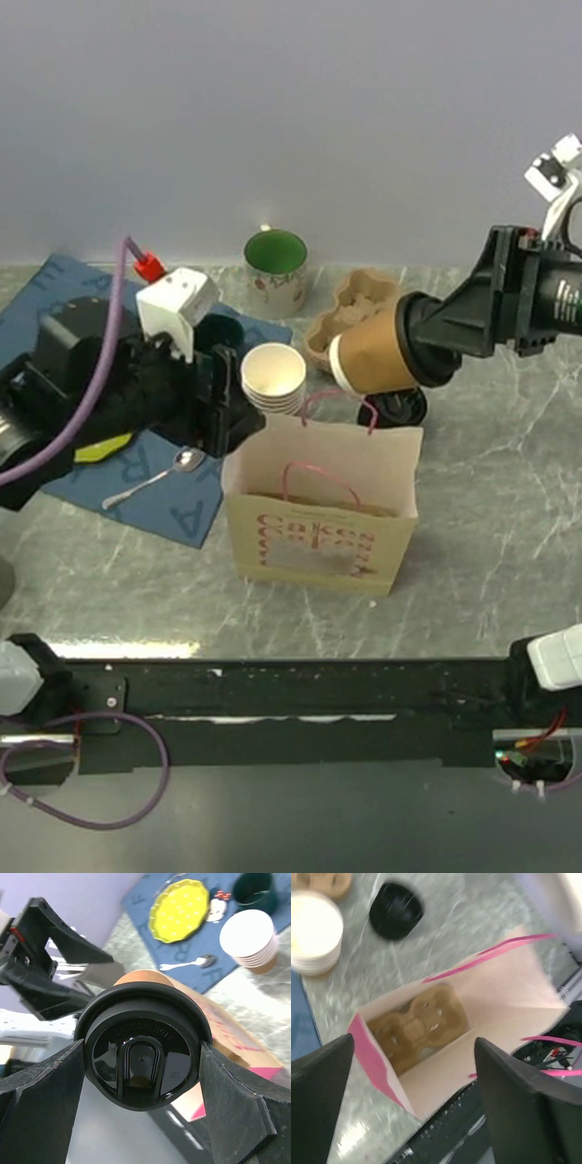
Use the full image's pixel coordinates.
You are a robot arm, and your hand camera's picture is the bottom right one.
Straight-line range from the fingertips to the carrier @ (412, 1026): 11.9in.
